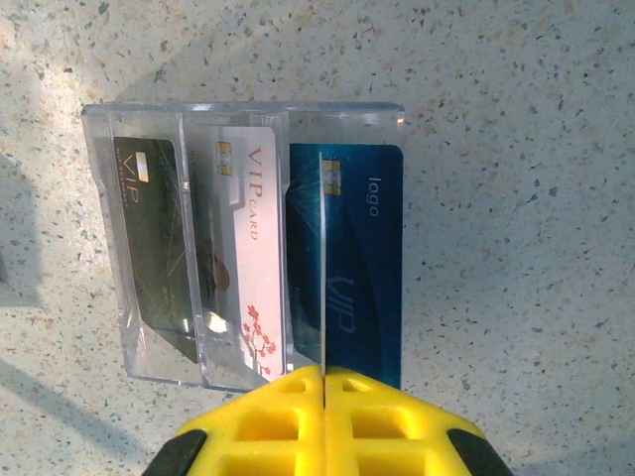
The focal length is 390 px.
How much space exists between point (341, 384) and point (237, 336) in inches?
2.92

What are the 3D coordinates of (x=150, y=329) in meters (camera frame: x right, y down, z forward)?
(-0.069, 0.036, 0.159)

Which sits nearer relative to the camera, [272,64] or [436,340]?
[272,64]

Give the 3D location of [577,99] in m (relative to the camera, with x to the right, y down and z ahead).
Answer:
(0.111, -0.061, 0.164)

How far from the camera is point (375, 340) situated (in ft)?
0.423

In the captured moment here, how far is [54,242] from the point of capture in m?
0.184

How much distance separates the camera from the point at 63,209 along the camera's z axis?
7.04 inches

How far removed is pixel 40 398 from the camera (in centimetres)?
21.1

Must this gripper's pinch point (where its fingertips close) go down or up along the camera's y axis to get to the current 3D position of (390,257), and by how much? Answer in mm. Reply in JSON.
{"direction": "up", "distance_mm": 30}

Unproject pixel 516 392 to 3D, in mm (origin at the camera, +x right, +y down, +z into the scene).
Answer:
(107, 82, 210)

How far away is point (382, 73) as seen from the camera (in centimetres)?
16.1

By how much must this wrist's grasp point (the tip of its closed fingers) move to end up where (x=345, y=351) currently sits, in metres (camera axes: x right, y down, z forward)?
(0.008, 0.003, 0.040)

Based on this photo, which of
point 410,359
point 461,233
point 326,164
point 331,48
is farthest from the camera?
point 410,359

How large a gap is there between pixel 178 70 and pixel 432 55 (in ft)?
0.347

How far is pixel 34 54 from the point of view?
0.159 meters

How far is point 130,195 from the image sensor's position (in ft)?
0.471

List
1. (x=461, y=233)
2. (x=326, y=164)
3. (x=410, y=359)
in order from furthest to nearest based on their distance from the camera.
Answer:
(x=410, y=359)
(x=461, y=233)
(x=326, y=164)

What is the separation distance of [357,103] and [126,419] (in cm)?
20.8

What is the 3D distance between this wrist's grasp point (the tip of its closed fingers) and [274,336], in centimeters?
4.7

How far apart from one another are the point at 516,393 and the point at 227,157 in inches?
7.69

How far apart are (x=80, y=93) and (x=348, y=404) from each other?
16.9 centimetres

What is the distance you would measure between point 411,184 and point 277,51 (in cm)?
8.1

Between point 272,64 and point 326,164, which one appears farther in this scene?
point 272,64

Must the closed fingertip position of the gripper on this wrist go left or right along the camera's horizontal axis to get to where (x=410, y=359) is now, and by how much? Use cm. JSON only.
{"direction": "right", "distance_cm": 4.6}

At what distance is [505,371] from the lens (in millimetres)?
206

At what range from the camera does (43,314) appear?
19.6 cm

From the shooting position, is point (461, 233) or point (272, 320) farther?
point (461, 233)
